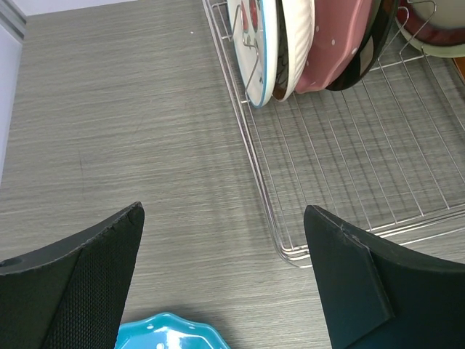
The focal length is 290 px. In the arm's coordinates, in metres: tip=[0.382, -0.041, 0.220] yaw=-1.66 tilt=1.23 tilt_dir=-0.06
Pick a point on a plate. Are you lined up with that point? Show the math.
Plate: pixel (163, 331)
Where the gripper would land if lowered straight down: (244, 248)
Offset right in the picture ≈ -0.088 m
Offset up in the picture ≈ -0.086 m
Picture right, in the arm's axes = (cos(yaw), sin(yaw)) = (cos(-1.66), sin(-1.66)) = (-0.089, -0.996)
Picture up, in the arm's axes = (-sin(yaw), cos(yaw)) = (0.996, -0.089)
Move = offset right × picture right + offset up × picture up = -0.088 × (-0.089, -0.996) + (-0.086) × (0.996, -0.089) = (-0.078, 0.095) m
Goal = tip + move = (0.382, -0.041) + (-0.078, 0.095) = (0.304, 0.054) m
Distance to move = √((-0.078)² + 0.095²) = 0.123 m
Lined up (within 0.02 m)? 0.123 ≥ 0.02, so no
